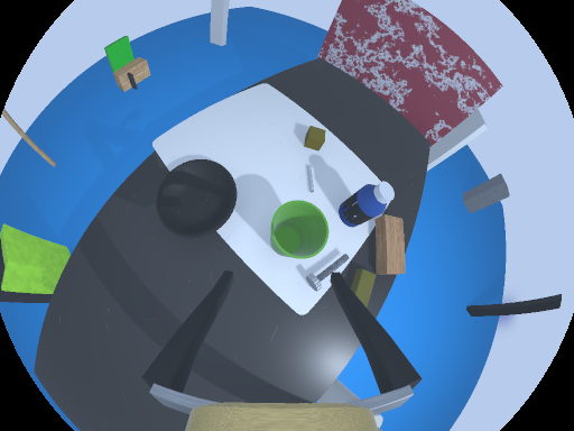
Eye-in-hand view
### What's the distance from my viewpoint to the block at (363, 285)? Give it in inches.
11 inches.

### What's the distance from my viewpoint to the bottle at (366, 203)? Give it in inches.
10 inches.

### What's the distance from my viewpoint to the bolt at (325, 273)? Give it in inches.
11 inches.

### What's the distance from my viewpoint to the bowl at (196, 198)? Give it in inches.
11 inches.

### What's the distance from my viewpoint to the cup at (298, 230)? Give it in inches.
12 inches.

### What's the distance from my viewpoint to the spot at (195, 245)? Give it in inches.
10 inches.

